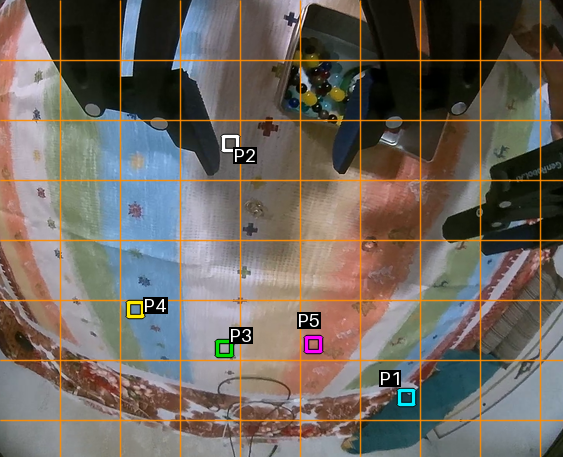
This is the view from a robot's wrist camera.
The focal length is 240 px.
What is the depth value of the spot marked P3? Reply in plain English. About 38 cm from the camera.
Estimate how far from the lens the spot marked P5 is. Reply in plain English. Estimated at 38 cm.
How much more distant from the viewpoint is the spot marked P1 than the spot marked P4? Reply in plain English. Roughly 22 cm farther from the camera.
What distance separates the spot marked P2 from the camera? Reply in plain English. Estimated at 22 cm.
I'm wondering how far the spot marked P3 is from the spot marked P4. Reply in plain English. Straight line: 17 cm.
